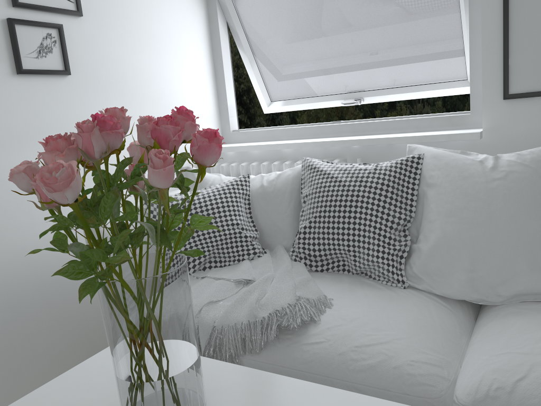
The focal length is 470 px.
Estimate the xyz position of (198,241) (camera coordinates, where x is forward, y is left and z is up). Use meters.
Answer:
(1.82, 0.28, -0.15)

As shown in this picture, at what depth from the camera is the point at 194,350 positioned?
88 cm

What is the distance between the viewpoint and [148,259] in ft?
3.13

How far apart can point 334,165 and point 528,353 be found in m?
0.99

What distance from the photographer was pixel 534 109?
71.3 inches

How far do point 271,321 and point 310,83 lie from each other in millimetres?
1749

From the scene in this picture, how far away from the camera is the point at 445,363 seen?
1224 mm

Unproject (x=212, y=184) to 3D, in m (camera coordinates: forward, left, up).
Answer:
(2.01, 0.25, 0.08)

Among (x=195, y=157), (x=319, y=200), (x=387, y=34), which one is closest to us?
(x=195, y=157)

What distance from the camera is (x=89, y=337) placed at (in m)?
1.99

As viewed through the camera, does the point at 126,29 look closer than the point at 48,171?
No

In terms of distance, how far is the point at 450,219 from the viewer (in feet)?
5.04

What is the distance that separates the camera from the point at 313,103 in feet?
9.26

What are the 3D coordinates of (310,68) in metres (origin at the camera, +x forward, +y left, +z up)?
(2.70, -0.23, 0.78)

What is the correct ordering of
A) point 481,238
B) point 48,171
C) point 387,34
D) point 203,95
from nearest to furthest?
1. point 48,171
2. point 481,238
3. point 387,34
4. point 203,95

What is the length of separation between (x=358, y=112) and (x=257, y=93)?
4008 millimetres

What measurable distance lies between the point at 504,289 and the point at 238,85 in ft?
21.9

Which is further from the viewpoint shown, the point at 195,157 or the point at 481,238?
the point at 481,238

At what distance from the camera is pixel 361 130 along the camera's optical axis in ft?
7.63

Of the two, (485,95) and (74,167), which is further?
(485,95)

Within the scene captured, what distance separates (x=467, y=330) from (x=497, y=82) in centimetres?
101

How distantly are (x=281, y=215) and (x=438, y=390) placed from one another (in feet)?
3.24

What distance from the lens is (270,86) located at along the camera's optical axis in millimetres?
2908
